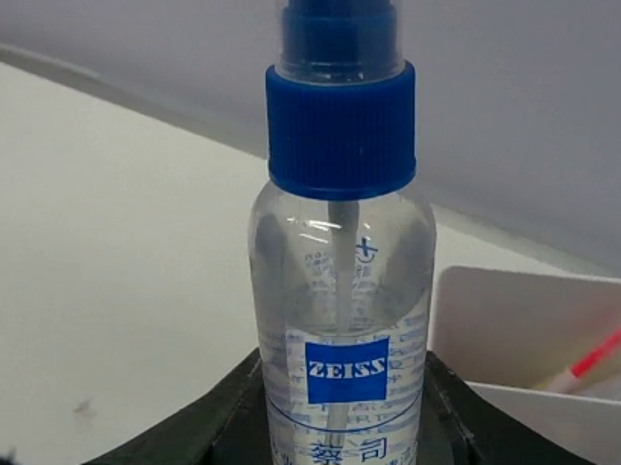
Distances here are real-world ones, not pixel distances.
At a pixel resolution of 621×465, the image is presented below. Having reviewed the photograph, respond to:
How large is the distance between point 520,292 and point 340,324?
0.615 feet

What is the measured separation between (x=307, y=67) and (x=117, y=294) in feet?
1.283

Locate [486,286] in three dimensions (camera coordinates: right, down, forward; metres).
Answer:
(0.079, 0.024, 0.265)

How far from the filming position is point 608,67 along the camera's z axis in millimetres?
348

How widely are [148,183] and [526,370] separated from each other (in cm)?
36.3

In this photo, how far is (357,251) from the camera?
0.308 feet

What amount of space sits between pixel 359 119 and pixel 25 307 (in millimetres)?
422

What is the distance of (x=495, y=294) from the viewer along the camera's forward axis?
0.266 meters

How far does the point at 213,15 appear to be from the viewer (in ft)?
1.682

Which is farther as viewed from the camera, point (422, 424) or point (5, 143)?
point (5, 143)

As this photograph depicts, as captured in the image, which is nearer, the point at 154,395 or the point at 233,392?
the point at 233,392

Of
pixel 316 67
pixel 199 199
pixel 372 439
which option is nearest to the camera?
pixel 316 67

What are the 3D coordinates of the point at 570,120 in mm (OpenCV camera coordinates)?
(169, -73, 386)

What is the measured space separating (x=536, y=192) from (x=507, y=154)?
0.038 metres

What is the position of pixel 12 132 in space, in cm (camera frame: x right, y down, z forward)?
(-28.6, -9.5, 59.7)

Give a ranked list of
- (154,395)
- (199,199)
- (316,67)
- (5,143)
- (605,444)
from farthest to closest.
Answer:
(5,143) → (199,199) → (154,395) → (605,444) → (316,67)

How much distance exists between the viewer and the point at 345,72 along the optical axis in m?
0.086

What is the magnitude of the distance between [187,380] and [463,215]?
25.5 cm

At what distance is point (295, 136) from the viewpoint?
0.294ft

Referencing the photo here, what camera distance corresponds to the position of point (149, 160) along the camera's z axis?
1.806 feet

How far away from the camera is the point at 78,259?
0.473 m

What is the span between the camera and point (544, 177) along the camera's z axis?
42.7 centimetres

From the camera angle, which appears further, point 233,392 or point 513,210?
point 513,210
